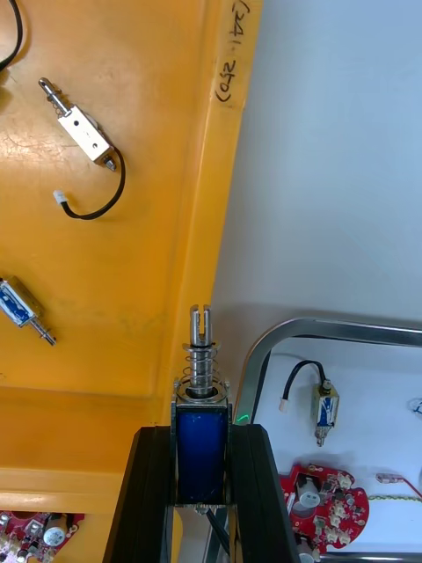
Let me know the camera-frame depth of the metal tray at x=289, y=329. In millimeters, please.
~222 millimeters

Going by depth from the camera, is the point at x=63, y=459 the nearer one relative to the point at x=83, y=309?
yes

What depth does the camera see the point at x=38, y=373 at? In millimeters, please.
~245 millimeters

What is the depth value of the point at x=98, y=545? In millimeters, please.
~292 millimeters

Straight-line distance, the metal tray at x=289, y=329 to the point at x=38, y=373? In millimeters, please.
~178 millimeters

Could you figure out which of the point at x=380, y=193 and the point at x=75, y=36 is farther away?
the point at x=380, y=193

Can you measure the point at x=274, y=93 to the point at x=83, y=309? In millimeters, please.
~186 millimeters

